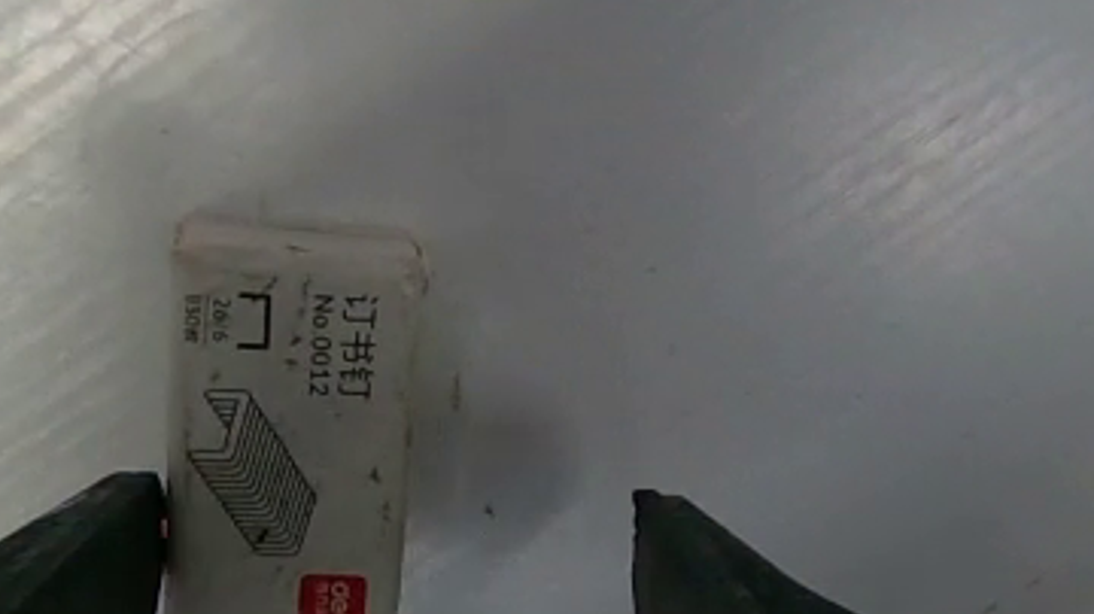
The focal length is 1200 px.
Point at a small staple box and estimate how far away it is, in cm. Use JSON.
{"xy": [293, 436], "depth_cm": 14.5}
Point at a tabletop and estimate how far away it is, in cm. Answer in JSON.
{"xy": [834, 34], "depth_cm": 15.0}
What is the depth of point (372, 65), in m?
0.147
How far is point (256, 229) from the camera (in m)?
0.145
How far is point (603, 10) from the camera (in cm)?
14.7
